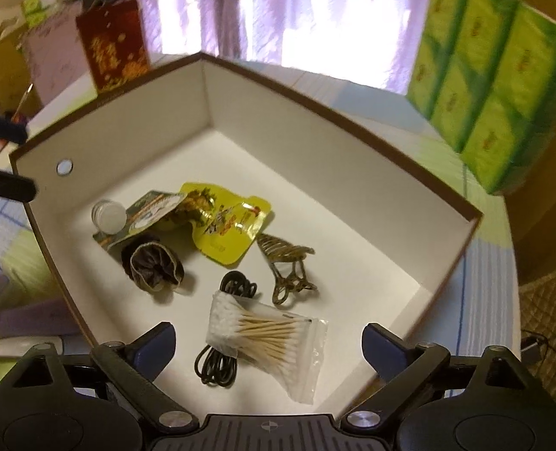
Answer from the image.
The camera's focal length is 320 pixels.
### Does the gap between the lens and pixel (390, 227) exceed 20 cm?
yes

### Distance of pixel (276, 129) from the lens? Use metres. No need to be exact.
0.33 m

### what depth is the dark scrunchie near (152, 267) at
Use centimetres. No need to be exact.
26 cm

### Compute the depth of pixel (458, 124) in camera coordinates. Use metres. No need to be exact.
0.41 m

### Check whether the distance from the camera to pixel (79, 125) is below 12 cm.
no

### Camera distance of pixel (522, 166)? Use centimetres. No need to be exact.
33 cm

